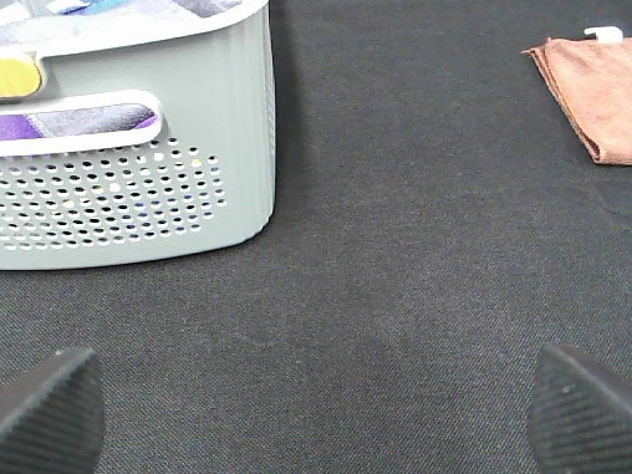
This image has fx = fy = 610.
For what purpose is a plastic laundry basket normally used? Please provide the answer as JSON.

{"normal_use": "holding and carrying clothes or other laundry"}

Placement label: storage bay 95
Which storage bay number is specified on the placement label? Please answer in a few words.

Storage bay 95.

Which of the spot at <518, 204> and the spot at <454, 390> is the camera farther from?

The spot at <518, 204>.

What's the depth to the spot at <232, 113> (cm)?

~33.3 cm.

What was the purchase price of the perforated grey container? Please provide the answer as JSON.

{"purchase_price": null, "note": "The price cannot be determined from the photo."}

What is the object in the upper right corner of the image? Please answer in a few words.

A folded orange-brown cloth.

